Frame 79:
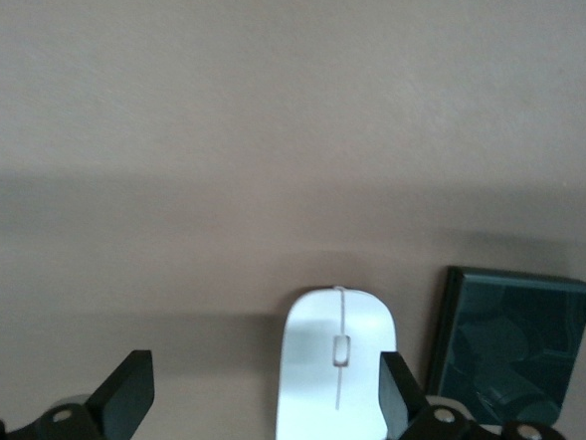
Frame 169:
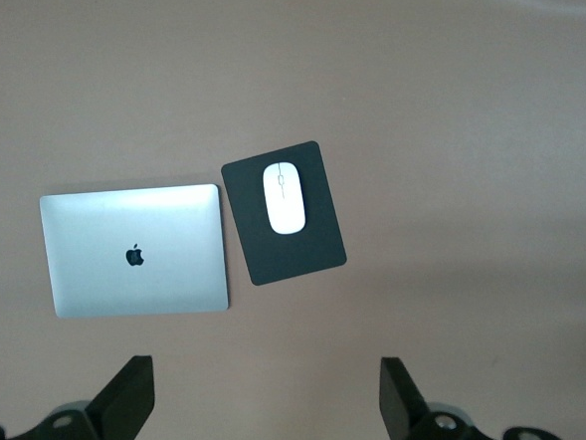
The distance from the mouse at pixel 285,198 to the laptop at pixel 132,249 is 27 cm.
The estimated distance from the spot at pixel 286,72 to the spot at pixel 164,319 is 46 cm.
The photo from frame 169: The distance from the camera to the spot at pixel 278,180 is 61 cm.
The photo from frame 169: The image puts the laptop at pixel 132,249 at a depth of 64 cm.
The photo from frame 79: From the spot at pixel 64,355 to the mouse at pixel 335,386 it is 14 cm.
